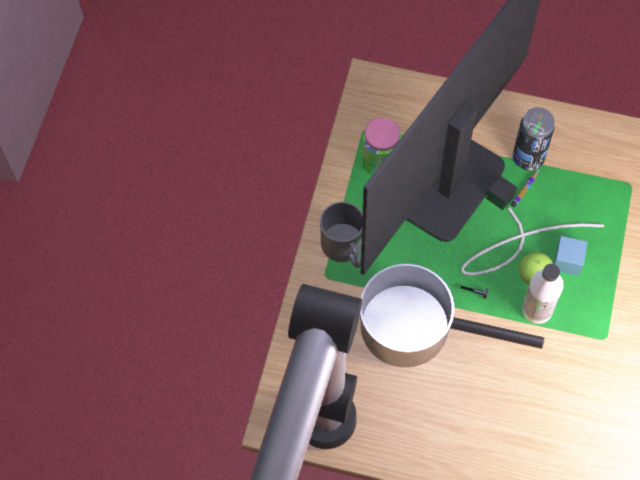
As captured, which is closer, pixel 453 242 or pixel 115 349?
pixel 453 242

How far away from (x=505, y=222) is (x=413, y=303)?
0.820ft

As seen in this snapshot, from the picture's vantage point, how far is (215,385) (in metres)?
3.263

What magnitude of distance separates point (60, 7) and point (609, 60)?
59.79 inches

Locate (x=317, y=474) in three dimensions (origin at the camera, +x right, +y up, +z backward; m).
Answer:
(-0.006, -0.569, -3.165)

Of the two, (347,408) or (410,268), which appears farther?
(410,268)

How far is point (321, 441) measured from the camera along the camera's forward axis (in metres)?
2.318

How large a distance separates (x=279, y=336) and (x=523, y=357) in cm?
45.5

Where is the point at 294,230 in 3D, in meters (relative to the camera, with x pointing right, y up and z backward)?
(-0.067, 0.025, -3.438)

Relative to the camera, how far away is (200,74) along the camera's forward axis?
3.642m

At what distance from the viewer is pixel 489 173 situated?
2.564 m

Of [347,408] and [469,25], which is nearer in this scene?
[347,408]

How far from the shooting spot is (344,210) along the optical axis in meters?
2.475

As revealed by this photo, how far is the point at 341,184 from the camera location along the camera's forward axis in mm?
2570

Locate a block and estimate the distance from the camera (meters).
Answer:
(501, 193), 2.512 meters

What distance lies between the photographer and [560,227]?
8.267ft

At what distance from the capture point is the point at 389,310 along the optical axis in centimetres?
245.3

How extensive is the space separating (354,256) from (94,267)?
117.7 centimetres
